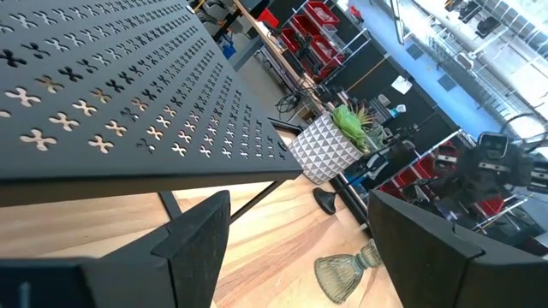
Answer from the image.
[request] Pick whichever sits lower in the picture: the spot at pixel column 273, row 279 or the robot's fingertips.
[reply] The spot at pixel column 273, row 279 is lower in the picture.
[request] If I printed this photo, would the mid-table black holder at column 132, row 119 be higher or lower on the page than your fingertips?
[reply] In the photo, the mid-table black holder at column 132, row 119 appears higher than the fingertips.
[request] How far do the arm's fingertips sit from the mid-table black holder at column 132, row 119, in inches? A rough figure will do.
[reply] It measures 3 in.
